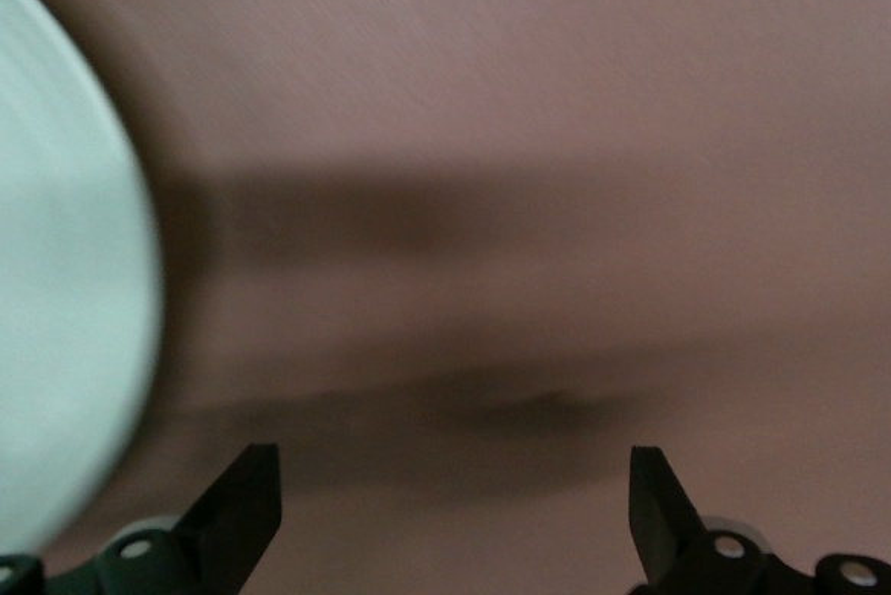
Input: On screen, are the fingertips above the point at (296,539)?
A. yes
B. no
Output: A.
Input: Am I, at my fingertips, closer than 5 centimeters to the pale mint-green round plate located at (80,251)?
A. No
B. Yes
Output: A.
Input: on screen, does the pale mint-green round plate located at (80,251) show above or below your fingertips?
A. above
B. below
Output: A.
